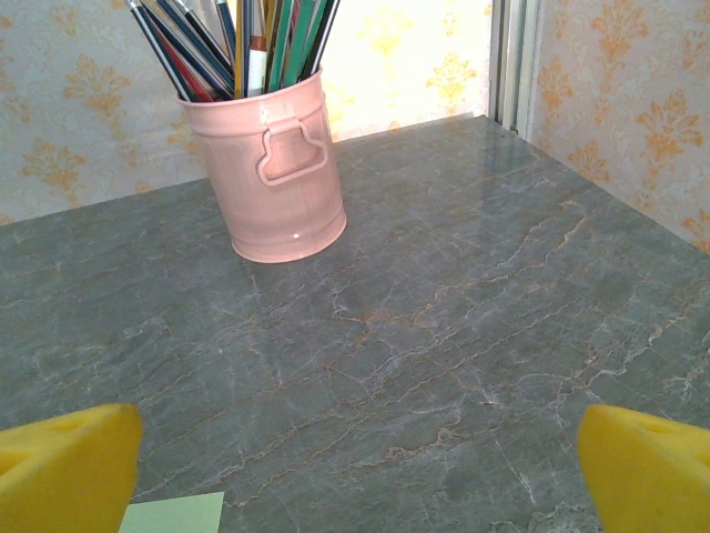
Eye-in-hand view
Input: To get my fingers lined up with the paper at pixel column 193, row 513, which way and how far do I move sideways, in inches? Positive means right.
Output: -2.7
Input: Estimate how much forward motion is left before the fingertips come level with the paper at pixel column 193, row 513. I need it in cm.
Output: 4.5
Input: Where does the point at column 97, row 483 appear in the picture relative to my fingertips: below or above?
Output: below
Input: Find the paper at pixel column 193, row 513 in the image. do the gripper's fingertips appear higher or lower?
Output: higher
